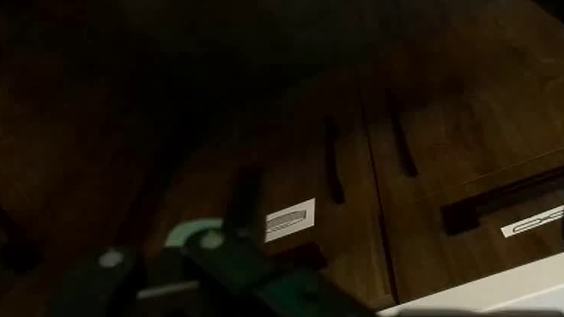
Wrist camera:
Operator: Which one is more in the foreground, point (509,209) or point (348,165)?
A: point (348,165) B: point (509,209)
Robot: B
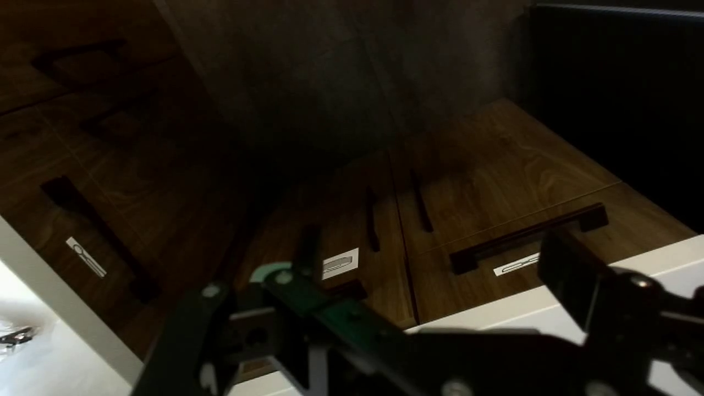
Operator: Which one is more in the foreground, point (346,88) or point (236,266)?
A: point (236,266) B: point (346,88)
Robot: A
